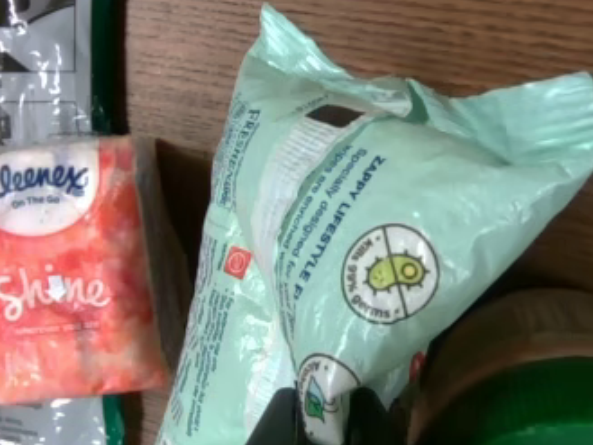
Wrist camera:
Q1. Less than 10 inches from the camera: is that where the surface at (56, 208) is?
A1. yes

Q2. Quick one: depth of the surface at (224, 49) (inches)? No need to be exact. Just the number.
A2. 7

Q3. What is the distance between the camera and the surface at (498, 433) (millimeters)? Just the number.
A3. 89

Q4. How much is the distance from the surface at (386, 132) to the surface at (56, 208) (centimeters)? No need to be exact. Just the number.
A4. 11

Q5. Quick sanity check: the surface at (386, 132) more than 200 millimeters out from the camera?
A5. no

